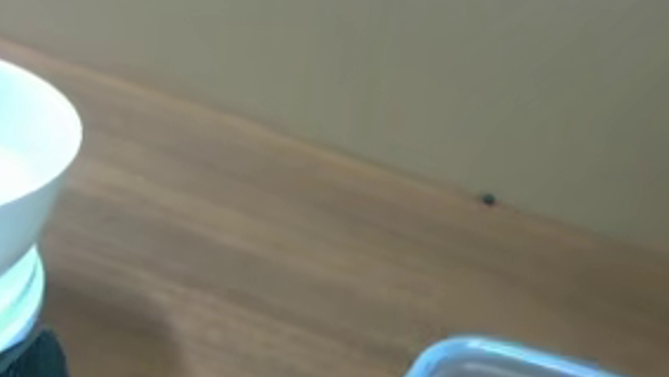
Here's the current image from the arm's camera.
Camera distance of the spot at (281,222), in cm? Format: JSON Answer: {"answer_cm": 54.0}
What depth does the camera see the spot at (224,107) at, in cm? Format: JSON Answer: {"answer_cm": 66.9}
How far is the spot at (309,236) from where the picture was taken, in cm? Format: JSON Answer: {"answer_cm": 53.4}
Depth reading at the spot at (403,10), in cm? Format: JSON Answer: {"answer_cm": 59.6}
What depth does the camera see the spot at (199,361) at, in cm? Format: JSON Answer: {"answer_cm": 41.1}
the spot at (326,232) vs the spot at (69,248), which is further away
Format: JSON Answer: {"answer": "spot at (326,232)"}
